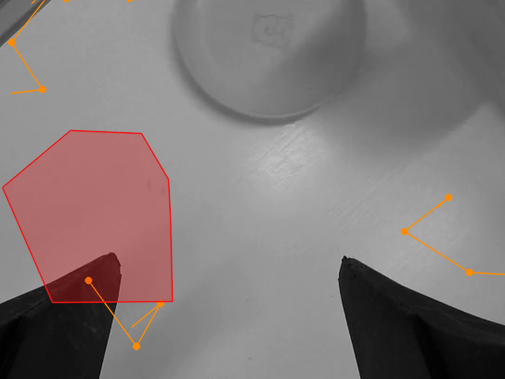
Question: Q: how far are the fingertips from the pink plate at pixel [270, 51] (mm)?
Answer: 318

